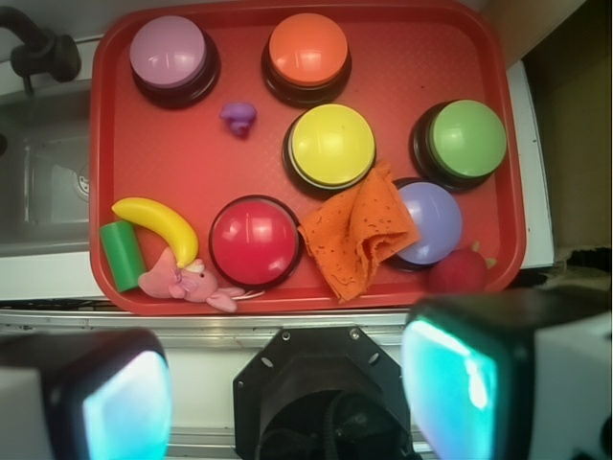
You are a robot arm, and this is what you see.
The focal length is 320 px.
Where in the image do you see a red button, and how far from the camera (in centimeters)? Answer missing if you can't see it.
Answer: (255,241), 26.5 cm
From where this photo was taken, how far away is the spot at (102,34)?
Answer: Roughly 31.2 cm.
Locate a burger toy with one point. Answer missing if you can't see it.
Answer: missing
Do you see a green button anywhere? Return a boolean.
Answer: True
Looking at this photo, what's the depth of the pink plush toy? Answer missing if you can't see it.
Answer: I'd estimate 26.9 cm.
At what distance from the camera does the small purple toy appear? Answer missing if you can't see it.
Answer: I'd estimate 28.0 cm.
